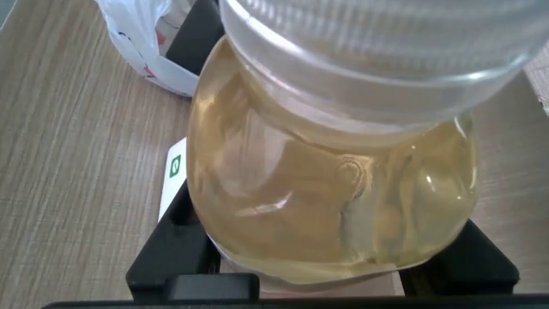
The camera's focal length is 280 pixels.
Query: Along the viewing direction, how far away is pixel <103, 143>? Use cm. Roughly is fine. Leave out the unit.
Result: 24
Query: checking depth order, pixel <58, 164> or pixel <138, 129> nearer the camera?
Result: pixel <58, 164>
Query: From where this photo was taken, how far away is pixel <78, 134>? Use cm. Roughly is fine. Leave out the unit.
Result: 23
